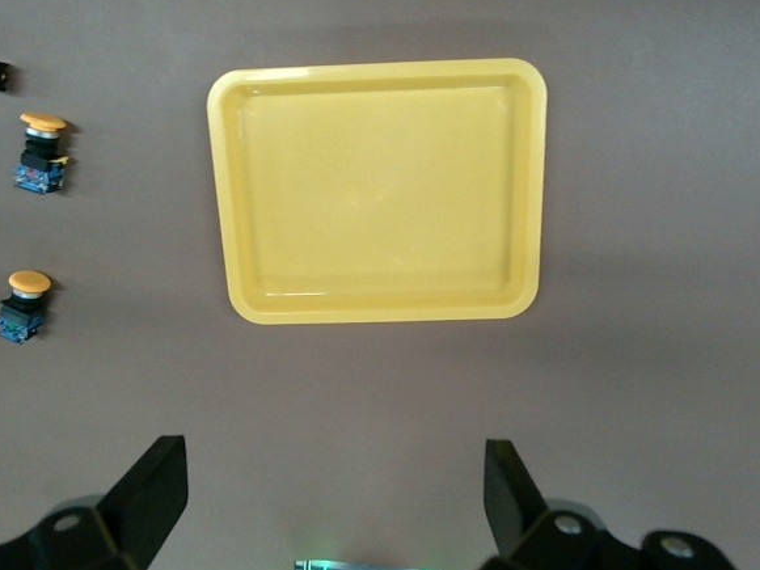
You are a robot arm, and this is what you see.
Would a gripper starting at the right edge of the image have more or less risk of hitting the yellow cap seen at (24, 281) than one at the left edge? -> less
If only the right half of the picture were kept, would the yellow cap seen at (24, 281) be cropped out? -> yes
